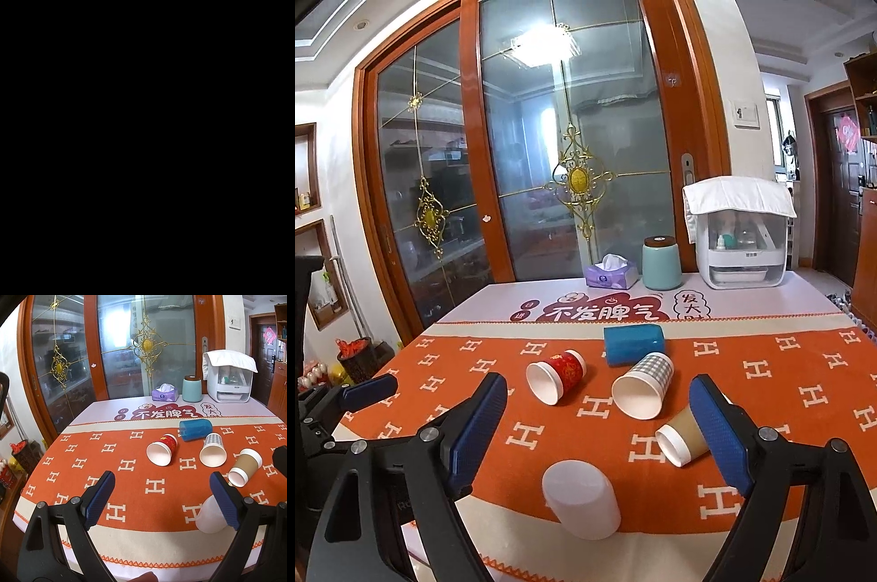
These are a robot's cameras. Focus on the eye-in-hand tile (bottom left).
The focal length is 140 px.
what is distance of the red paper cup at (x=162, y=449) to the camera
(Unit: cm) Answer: The red paper cup at (x=162, y=449) sits about 35.8 centimeters away.
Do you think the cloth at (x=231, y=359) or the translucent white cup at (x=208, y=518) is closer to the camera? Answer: The translucent white cup is closer.
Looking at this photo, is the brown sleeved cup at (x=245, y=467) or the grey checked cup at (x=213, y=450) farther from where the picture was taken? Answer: The grey checked cup is deeper.
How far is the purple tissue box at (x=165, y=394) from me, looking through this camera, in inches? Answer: Approximately 29.2 inches.
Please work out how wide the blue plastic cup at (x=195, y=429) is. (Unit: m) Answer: Best guess: 0.069 meters.
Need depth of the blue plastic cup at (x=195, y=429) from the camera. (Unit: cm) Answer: It's 44.0 centimeters away.
